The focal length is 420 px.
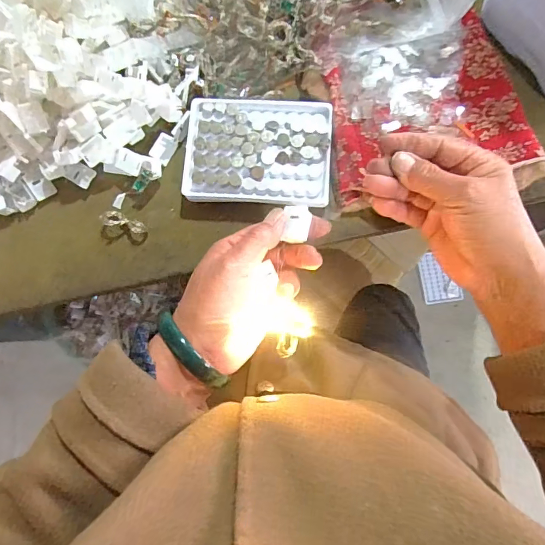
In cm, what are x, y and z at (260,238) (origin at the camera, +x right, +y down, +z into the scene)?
(-0.9, -2.4, 29.1)

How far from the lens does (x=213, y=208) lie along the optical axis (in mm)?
394

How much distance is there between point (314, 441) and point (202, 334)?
0.097 metres

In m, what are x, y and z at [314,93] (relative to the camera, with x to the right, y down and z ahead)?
(0.039, -0.167, 0.388)

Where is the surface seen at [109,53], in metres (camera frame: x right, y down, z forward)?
(-0.146, -0.195, 0.371)

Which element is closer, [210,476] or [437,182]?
[210,476]

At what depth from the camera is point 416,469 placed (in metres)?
0.201

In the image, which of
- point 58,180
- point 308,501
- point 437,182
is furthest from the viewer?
point 58,180

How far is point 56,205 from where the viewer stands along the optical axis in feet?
1.298

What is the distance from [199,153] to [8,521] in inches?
11.76

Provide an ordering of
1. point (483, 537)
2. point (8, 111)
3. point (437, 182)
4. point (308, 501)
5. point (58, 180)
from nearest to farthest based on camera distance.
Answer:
point (483, 537), point (308, 501), point (437, 182), point (8, 111), point (58, 180)

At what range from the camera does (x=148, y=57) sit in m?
0.386

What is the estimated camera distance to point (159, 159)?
15.11 inches

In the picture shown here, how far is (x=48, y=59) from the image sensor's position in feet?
1.124

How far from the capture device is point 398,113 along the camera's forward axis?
0.375 meters

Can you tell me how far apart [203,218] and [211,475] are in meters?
0.237

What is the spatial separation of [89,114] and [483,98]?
34.8cm

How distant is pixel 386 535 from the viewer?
0.181 metres

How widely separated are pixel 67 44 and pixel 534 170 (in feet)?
1.325

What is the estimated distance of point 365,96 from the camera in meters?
0.376

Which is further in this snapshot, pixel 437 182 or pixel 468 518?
pixel 437 182

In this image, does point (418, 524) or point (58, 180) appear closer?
point (418, 524)

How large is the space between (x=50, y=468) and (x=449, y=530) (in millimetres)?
223
